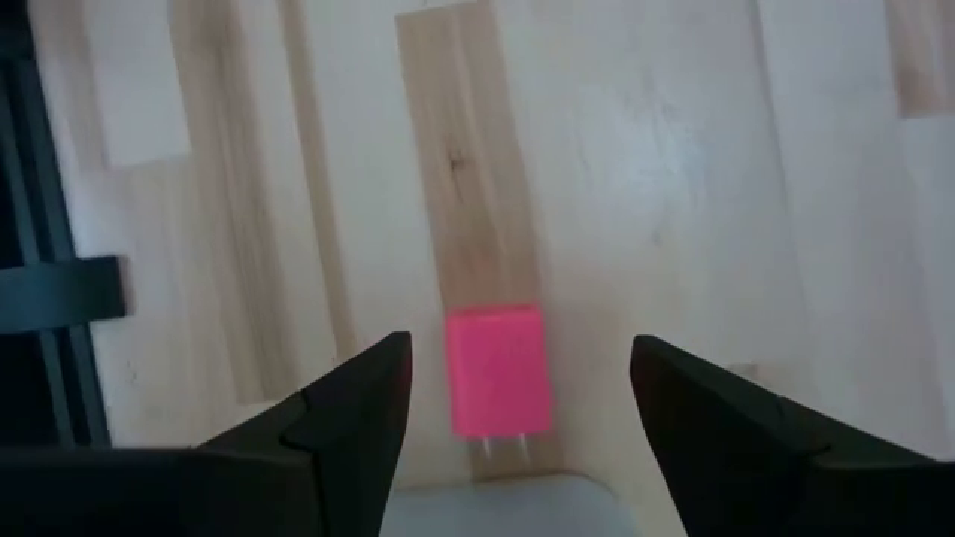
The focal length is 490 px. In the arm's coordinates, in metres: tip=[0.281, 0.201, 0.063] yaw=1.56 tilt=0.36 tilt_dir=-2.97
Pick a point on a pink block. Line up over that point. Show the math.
Pink block: pixel (497, 373)
Spot straight below the gripper: (520, 329)
Gap right in the picture ≈ -0.007 m
Gap up in the picture ≈ -0.014 m
Picture right, in the arm's axes = (cos(yaw), sin(yaw)) = (cos(1.56), sin(1.56)) = (0.011, 1.000)
Picture up, in the arm's axes = (-sin(yaw), cos(yaw)) = (-1.000, 0.011)
Move = gap right × picture right + gap up × picture up = -0.007 × (0.011, 1.000) + (-0.014) × (-1.000, 0.011) = (0.014, -0.007) m
Target = tip + move = (0.281, 0.201) + (0.014, -0.007) = (0.295, 0.194) m
Distance to move = √(0.014² + (-0.007)²) = 0.016 m
Lined up to begin with (within 0.02 m)? 0.016 < 0.02, so yes
